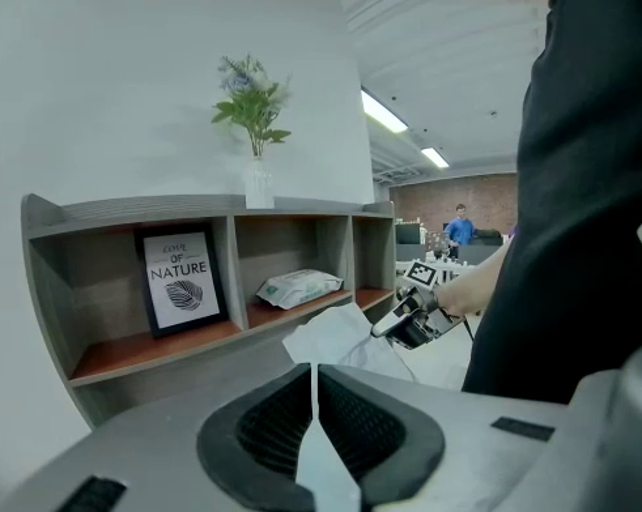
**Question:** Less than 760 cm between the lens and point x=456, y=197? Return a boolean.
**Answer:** True

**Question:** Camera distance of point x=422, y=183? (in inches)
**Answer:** 190.6 in.

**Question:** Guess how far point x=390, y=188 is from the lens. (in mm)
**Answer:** 5438 mm.

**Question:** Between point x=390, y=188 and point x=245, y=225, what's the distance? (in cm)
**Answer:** 575.2 cm.

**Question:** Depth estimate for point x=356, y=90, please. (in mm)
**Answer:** 749 mm.

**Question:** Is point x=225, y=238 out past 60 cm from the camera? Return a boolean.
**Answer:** False

